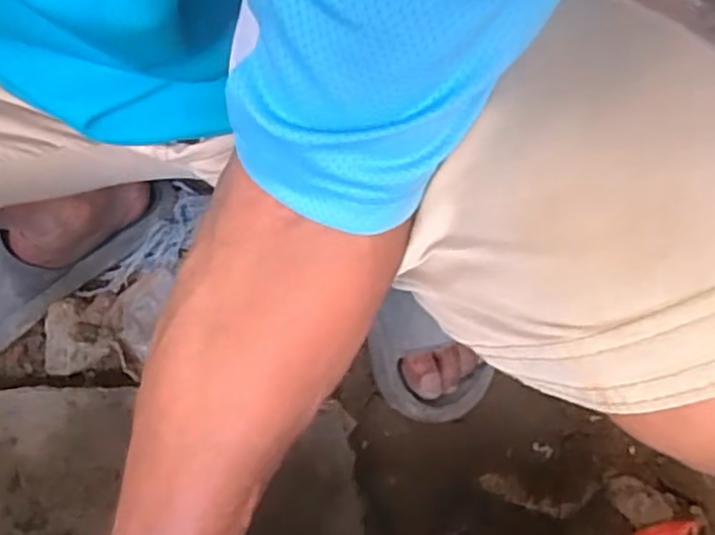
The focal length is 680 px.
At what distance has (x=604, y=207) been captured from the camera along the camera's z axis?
24.4cm

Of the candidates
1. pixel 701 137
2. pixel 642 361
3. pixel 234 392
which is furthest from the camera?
pixel 234 392

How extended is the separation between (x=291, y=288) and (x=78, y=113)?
0.162 meters

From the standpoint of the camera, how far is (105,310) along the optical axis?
63.2 cm

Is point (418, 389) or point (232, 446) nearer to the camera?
point (232, 446)

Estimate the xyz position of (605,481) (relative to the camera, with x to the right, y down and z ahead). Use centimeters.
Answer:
(20.6, 18.1, 61.5)

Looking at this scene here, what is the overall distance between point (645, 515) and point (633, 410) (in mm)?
427

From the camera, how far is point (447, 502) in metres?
0.604

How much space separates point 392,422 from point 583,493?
0.545ft

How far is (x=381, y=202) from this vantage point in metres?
0.275

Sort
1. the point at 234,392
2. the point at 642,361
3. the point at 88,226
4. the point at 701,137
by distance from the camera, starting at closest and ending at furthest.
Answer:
the point at 642,361 < the point at 701,137 < the point at 234,392 < the point at 88,226

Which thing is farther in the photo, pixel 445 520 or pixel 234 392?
pixel 445 520

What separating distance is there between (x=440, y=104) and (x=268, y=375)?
13.3 centimetres

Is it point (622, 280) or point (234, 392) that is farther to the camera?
point (234, 392)

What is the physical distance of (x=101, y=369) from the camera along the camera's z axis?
63.0cm

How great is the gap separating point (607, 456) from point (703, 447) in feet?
1.380

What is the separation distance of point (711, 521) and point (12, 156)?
618 mm

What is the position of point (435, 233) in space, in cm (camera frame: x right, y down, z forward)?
(3.2, -1.5, 29.8)

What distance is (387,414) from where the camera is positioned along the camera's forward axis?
619 mm

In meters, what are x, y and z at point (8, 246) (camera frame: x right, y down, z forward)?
(-0.315, -0.019, 0.572)

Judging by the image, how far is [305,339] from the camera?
11.46 inches

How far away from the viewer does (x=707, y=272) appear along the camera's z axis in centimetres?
22.0

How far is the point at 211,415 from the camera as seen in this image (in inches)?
11.46
